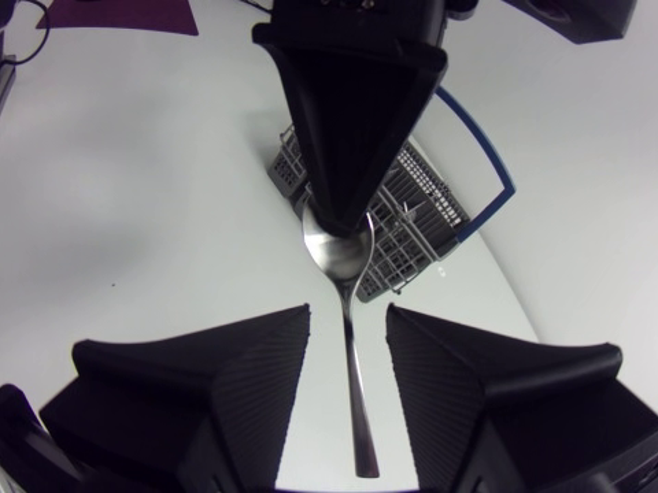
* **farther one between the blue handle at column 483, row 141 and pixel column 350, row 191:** the blue handle at column 483, row 141
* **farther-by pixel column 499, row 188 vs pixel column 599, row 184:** 0.180m
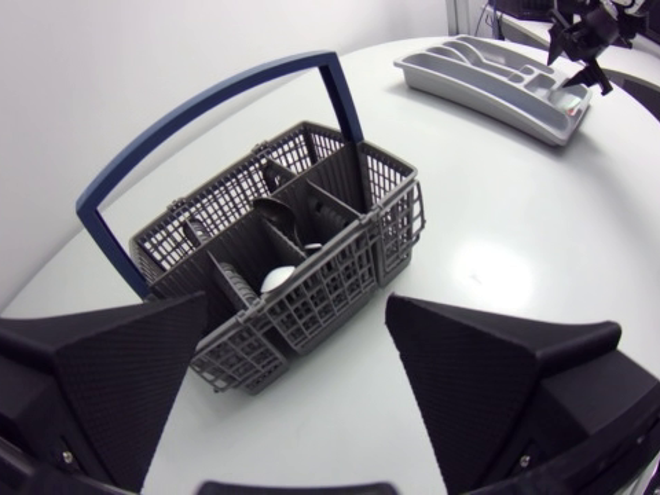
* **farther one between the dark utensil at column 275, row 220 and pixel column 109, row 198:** pixel column 109, row 198
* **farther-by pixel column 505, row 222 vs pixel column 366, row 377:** 0.068m
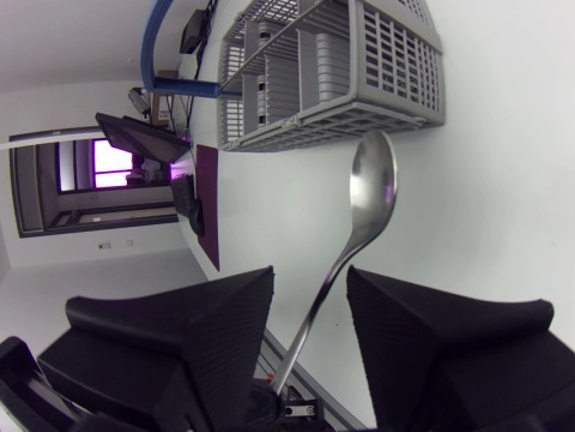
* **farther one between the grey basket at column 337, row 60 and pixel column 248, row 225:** pixel column 248, row 225
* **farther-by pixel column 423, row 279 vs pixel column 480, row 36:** 0.085m
